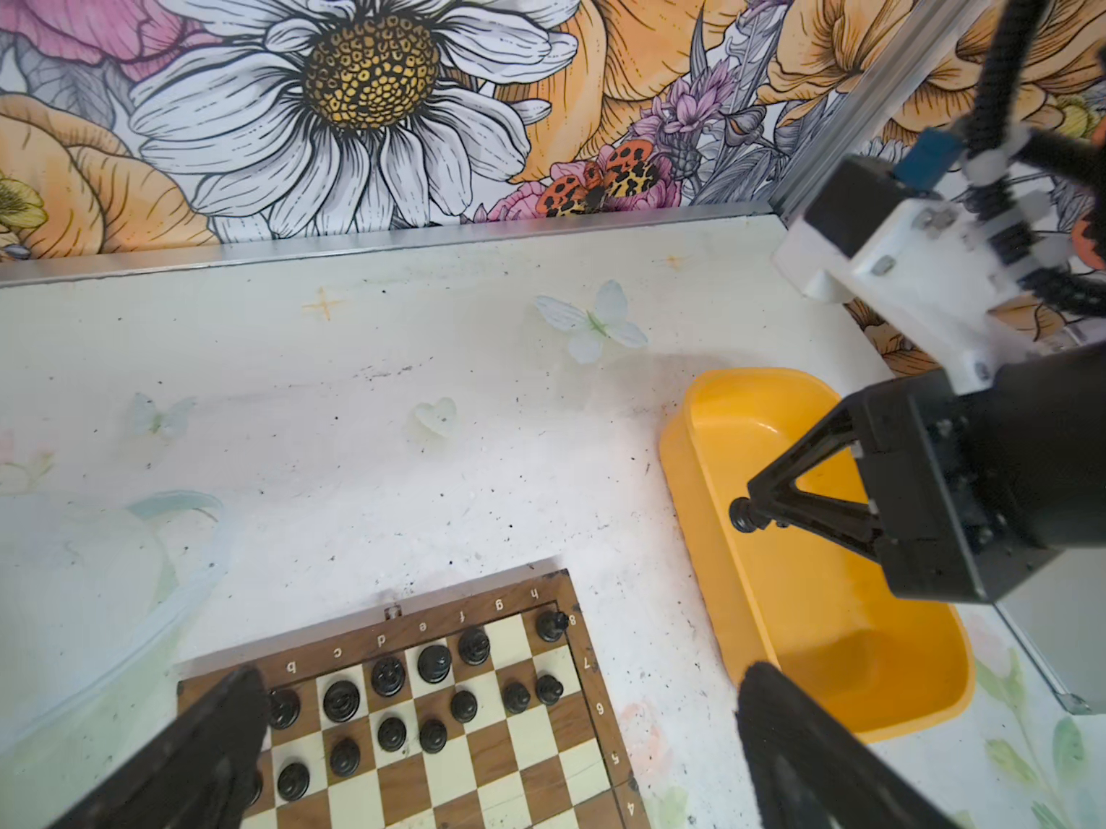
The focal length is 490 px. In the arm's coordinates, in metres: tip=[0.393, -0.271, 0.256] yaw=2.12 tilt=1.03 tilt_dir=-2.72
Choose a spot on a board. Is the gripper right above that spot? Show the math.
Board: at (525, 796)
Spot straight below the gripper: (417, 727)
Error right in the picture: about 0.064 m
Error up in the picture: about -0.032 m
Picture right, in the arm's axes = (cos(yaw), sin(yaw)) = (cos(2.12), sin(2.12)) = (-0.522, 0.853)
Picture up, in the arm's axes = (-sin(yaw), cos(yaw)) = (-0.853, -0.522)
Move = error right * picture right + error up * picture up = 0.064 * (-0.522, 0.853) + (-0.032) * (-0.853, -0.522) = (-0.006, 0.071) m
New position = tip + move = (0.393, -0.271) + (-0.006, 0.071) = (0.387, -0.200) m
Length of the move = sqrt((-0.006)^2 + 0.071^2) = 0.071 m
Lined up (within 0.02 m)? 0.071 >= 0.02, so no
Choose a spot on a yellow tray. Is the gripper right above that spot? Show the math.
Yellow tray: at (804, 609)
Spot straight below the gripper: (417, 727)
Error right in the picture: about 0.297 m
Error up in the picture: about 0.074 m
Picture right, in the arm's axes = (cos(yaw), sin(yaw)) = (cos(2.12), sin(2.12)) = (-0.522, 0.853)
Picture up, in the arm's axes = (-sin(yaw), cos(yaw)) = (-0.853, -0.522)
Move = error right * picture right + error up * picture up = 0.297 * (-0.522, 0.853) + 0.074 * (-0.853, -0.522) = (-0.218, 0.215) m
New position = tip + move = (0.393, -0.271) + (-0.218, 0.215) = (0.175, -0.056) m
Length of the move = sqrt((-0.218)^2 + 0.215^2) = 0.306 m
Lined up (within 0.02 m)? 0.306 >= 0.02, so no
